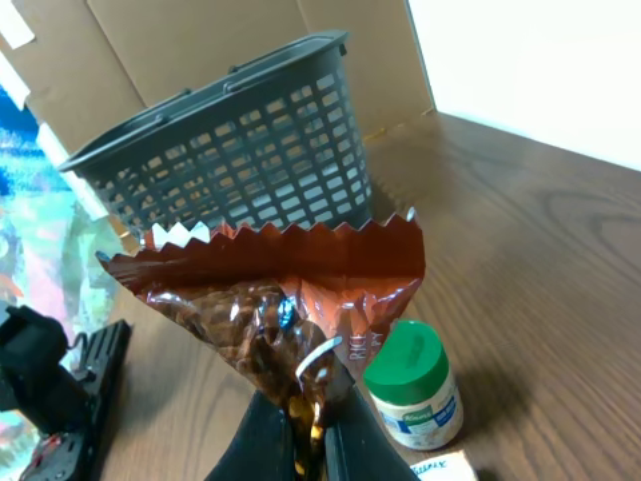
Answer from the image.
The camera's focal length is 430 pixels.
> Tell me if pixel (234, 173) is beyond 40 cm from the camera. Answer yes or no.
Yes
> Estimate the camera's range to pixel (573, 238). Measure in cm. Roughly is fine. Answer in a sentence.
The camera is 49 cm from pixel (573, 238).
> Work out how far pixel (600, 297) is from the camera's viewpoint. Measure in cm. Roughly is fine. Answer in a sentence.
It's about 41 cm away.
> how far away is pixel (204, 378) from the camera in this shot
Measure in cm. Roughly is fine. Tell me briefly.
Close to 52 cm.
